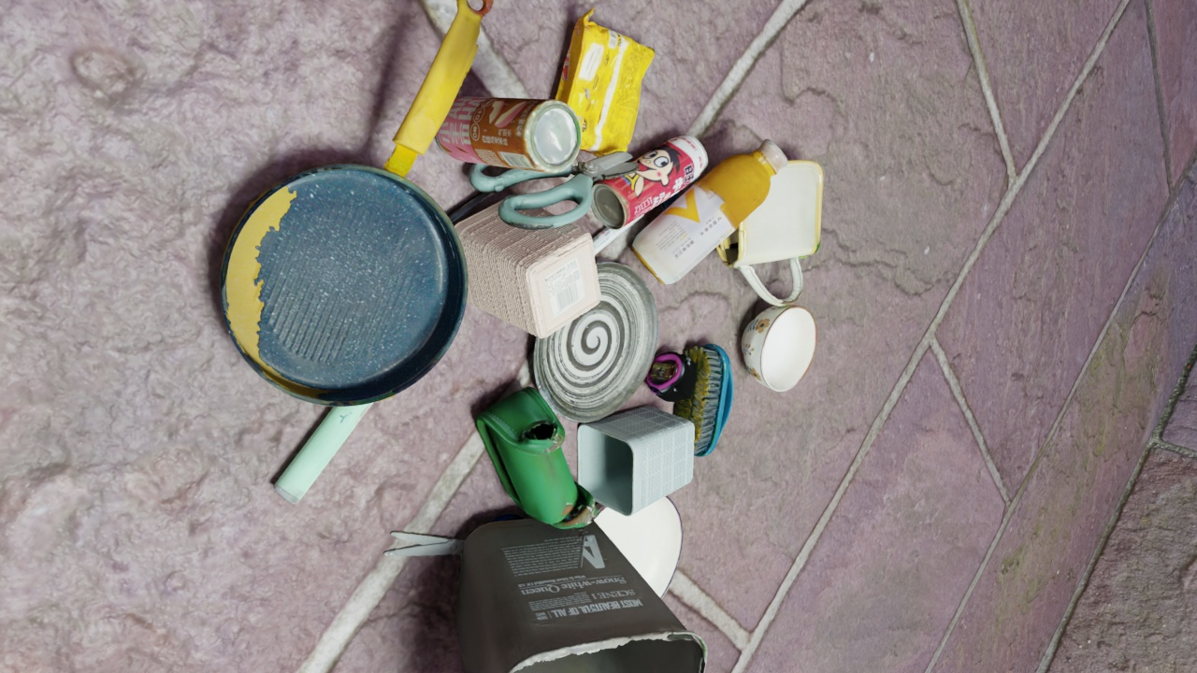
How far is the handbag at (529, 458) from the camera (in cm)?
86.0
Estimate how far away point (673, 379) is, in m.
0.985
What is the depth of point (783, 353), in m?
1.086
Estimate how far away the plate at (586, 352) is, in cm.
93.7
